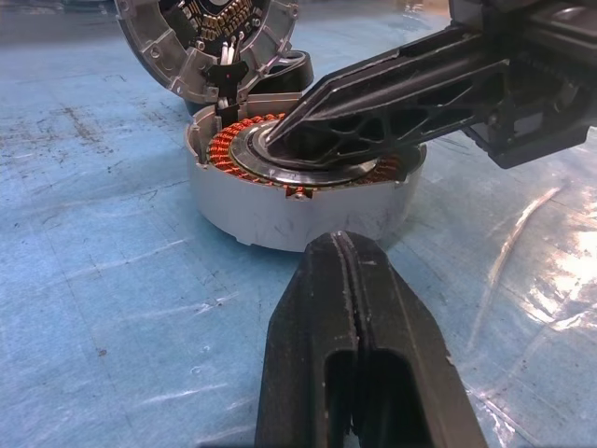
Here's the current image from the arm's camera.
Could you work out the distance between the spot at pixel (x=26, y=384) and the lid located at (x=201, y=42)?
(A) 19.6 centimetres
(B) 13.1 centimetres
(B) 13.1 centimetres
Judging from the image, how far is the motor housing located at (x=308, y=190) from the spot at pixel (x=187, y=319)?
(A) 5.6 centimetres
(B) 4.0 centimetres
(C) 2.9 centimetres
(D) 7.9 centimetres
(A) 5.6 centimetres
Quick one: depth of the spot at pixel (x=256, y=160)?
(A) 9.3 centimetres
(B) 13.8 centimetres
(B) 13.8 centimetres
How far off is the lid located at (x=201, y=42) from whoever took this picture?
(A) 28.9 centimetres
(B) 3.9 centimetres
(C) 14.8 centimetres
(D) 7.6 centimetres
(C) 14.8 centimetres
